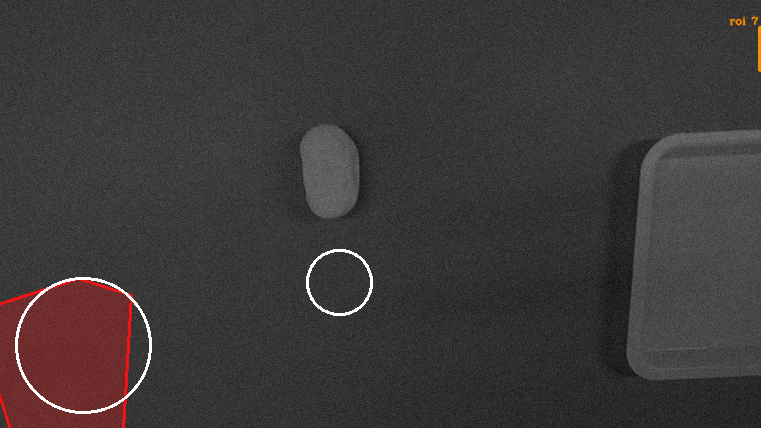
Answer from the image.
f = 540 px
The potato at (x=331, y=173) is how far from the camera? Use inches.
Approximately 20.3 in
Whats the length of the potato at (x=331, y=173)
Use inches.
Approximately 3.6 in
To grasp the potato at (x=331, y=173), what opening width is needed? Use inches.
Approximately 2.2 in
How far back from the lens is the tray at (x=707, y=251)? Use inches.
Approximately 22.7 in
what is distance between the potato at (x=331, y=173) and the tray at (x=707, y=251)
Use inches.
Approximately 16.4 in
